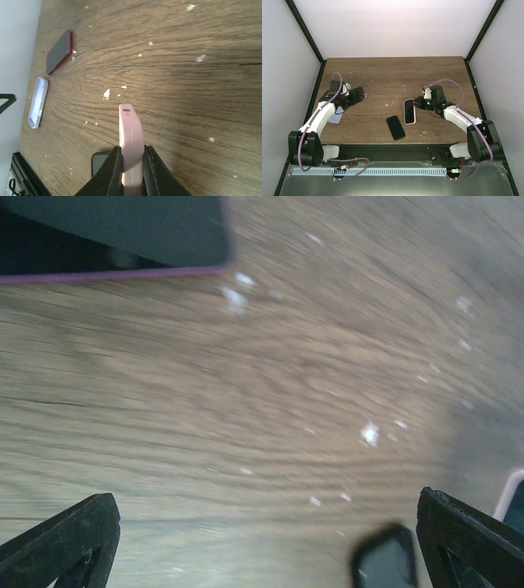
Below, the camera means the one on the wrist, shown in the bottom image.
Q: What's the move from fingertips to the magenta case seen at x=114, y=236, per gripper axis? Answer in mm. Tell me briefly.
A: Roughly 79 millimetres left, 77 millimetres up and 113 millimetres forward.
